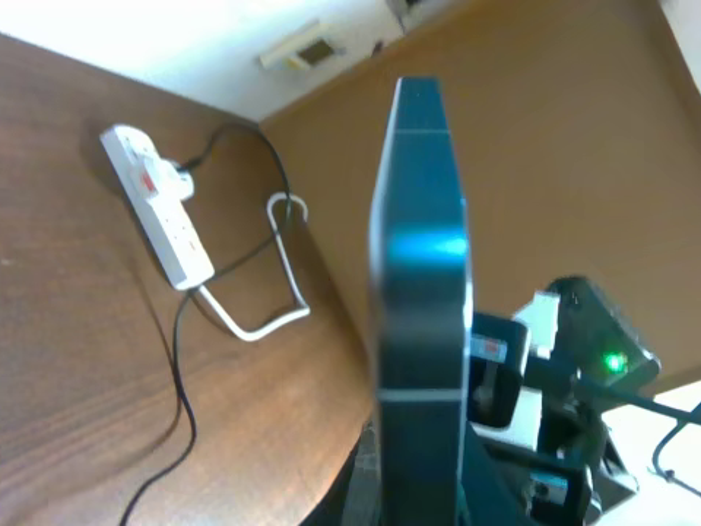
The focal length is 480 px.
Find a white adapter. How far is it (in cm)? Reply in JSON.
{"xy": [156, 187], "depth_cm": 53.6}
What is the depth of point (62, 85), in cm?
53.4
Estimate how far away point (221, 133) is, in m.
0.828
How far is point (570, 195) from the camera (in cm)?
87.6
